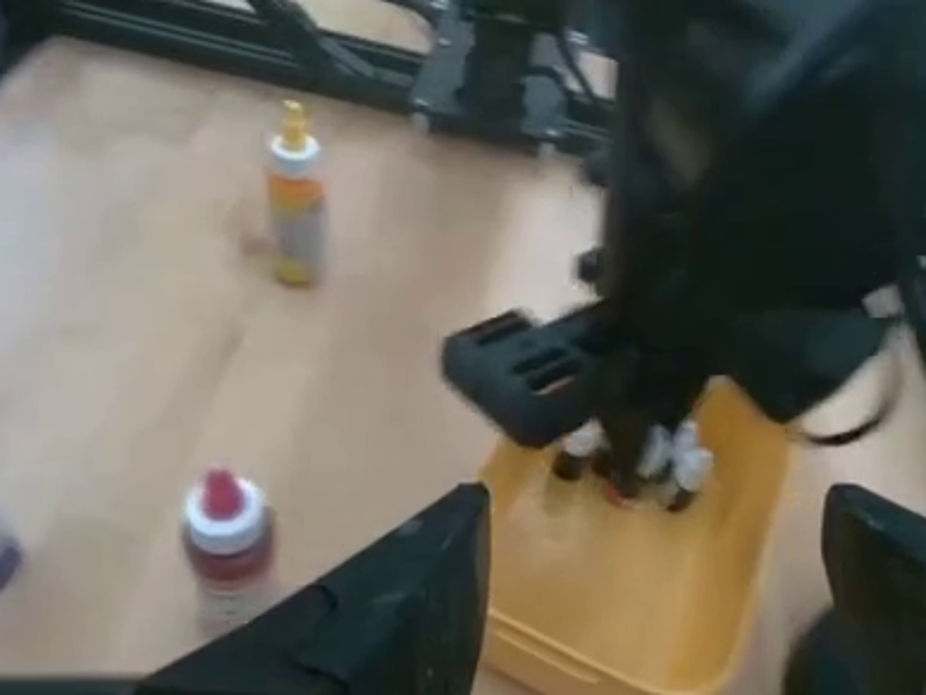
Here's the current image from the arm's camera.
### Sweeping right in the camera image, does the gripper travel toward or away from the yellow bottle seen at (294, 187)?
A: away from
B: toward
A

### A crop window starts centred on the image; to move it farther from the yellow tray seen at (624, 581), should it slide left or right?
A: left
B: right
A

